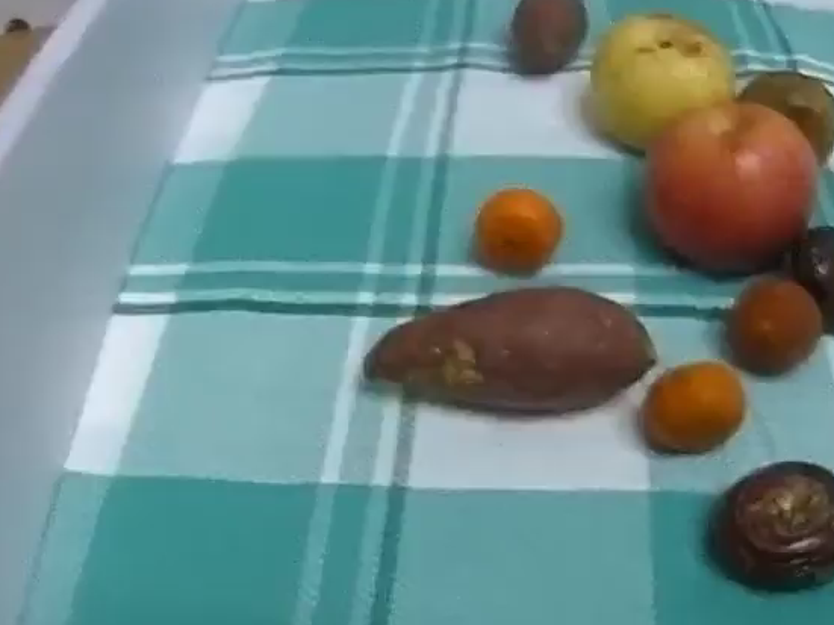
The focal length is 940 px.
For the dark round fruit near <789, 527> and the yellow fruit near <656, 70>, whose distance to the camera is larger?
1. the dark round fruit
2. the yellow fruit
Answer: 2
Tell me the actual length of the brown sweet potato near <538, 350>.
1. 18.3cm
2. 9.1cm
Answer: 2
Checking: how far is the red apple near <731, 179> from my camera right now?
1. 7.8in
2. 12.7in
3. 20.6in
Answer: 2
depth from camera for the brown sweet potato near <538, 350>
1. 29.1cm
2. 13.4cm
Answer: 1
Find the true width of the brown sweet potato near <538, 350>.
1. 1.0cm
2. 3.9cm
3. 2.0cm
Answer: 2
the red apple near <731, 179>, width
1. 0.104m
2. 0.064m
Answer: 2
